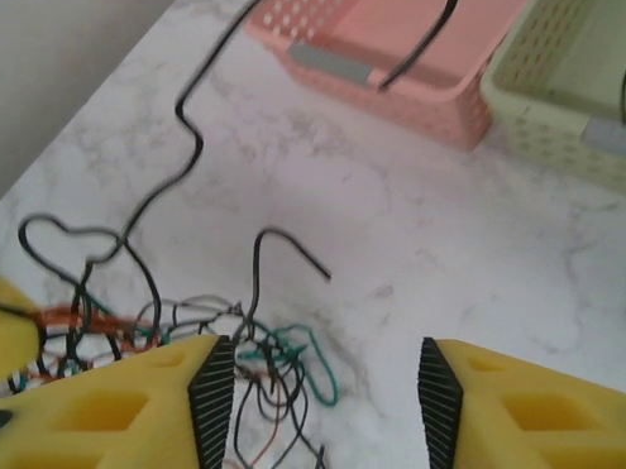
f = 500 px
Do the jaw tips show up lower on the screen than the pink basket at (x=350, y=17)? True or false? true
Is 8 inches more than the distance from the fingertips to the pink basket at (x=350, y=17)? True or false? false
